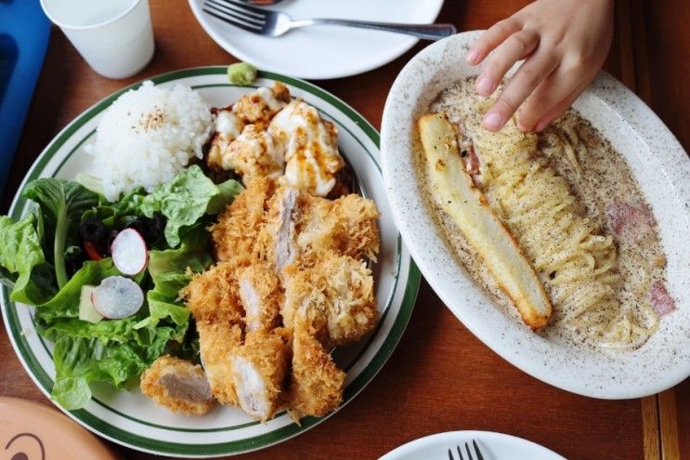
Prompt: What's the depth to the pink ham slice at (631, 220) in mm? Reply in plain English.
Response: The pink ham slice at (631, 220) lies at roughly 634 millimeters from the camera.

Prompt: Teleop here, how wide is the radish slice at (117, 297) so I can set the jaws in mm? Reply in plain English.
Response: The true width of the radish slice at (117, 297) is 28 millimeters.

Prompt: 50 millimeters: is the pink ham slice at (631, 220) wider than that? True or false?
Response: false

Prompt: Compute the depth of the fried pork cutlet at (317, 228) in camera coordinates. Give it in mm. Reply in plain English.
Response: The range from the camera to the fried pork cutlet at (317, 228) is 639 millimeters.

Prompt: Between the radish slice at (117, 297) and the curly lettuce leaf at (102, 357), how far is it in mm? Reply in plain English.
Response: Measured in 3D, the distance from the curly lettuce leaf at (102, 357) to the radish slice at (117, 297) is 40 millimeters.

